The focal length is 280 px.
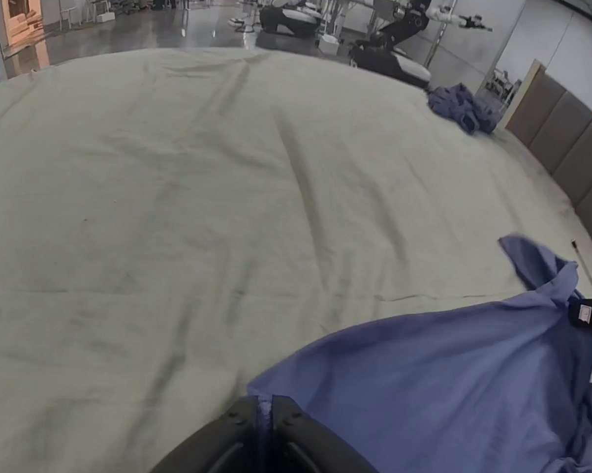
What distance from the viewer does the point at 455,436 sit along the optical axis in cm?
14.7

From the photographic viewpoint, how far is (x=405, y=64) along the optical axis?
208.9cm

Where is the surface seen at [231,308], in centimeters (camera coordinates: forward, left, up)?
(19.3, 4.7, -5.2)

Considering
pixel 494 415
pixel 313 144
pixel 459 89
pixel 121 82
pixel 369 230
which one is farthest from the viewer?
pixel 459 89

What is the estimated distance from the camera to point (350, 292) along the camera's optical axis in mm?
228

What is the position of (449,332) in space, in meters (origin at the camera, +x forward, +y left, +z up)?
(0.221, -0.141, -0.081)

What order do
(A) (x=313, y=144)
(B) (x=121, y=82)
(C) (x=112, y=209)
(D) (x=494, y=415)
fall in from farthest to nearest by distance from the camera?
(B) (x=121, y=82) > (A) (x=313, y=144) > (C) (x=112, y=209) > (D) (x=494, y=415)

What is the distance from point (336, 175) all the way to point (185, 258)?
0.675ft

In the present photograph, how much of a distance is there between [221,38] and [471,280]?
3.52 m

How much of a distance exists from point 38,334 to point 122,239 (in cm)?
10.6

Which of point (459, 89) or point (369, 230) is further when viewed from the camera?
point (459, 89)

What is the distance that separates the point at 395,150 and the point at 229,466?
460 mm

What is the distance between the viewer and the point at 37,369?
0.397 ft

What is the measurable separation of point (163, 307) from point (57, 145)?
0.30 meters

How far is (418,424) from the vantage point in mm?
147

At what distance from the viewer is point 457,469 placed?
0.430ft

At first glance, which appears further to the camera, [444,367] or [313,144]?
[313,144]

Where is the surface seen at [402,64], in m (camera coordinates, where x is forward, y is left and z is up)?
(2.069, -0.940, 1.517)

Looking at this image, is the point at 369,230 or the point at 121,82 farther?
the point at 121,82

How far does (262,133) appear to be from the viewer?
1.179 feet

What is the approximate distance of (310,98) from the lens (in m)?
0.49

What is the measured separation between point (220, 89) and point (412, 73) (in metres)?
2.37

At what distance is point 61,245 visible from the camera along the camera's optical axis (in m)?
0.19
